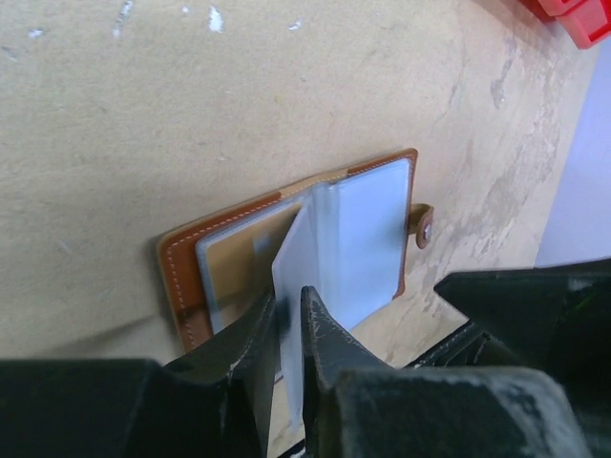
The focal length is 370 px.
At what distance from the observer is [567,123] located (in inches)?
20.32

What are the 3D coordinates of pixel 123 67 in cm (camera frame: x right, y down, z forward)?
(-5.6, -4.9, 10.9)

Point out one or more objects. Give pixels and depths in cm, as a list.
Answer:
- golden tan credit card (243, 250): 15.2 cm

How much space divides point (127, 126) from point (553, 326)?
182mm

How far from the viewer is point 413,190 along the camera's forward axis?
256mm

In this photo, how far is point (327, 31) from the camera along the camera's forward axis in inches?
6.35

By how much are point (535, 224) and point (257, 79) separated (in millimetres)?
541

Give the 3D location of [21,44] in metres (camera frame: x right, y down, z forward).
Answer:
(-0.072, -0.047, 0.092)

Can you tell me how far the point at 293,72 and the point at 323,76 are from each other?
0.060ft

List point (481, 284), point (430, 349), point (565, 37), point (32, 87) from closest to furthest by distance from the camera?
point (32, 87)
point (481, 284)
point (430, 349)
point (565, 37)

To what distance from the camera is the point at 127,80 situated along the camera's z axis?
0.111m

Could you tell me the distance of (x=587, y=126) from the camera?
0.569m

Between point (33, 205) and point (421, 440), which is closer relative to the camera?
point (421, 440)

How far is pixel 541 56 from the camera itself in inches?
14.39

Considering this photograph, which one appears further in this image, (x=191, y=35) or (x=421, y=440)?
(x=191, y=35)

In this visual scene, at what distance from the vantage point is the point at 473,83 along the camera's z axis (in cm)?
27.5

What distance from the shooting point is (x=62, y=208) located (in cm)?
10.8

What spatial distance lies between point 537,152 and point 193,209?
1.497 feet
